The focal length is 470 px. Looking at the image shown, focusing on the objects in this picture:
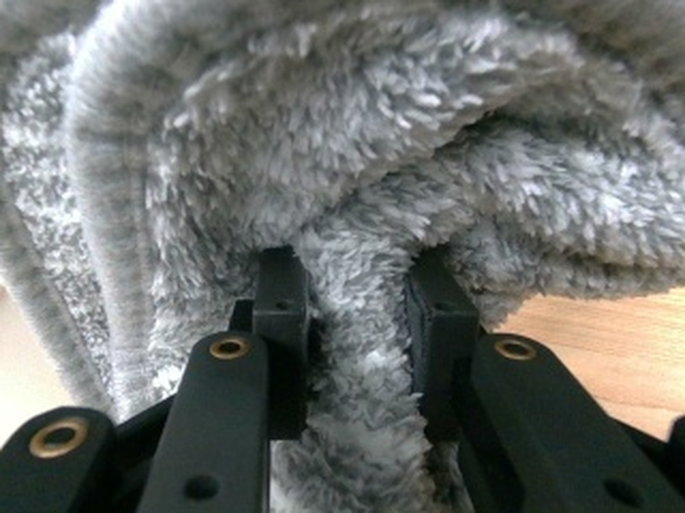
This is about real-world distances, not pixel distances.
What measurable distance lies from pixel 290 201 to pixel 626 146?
0.06 meters

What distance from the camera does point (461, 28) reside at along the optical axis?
6.9 centimetres

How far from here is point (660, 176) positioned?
81 mm

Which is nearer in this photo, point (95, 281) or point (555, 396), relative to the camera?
point (555, 396)

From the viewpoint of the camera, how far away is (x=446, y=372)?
7.9 cm

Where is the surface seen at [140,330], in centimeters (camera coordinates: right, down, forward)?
(-4.3, 1.6, 9.6)

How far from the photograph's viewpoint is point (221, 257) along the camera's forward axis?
3.55 inches

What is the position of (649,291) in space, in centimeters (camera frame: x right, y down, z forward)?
(5.9, 0.7, 9.5)

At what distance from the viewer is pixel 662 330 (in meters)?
0.19

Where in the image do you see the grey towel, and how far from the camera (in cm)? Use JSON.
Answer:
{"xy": [403, 193], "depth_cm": 8.9}

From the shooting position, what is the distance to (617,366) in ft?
0.62

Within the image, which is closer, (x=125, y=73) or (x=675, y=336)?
(x=125, y=73)

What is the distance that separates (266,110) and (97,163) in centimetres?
3.0

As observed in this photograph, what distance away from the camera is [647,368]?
185 mm

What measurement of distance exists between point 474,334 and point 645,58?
0.159ft

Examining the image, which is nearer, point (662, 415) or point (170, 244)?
point (170, 244)

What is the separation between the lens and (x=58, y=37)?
7.5 cm

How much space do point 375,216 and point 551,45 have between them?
3.8 cm
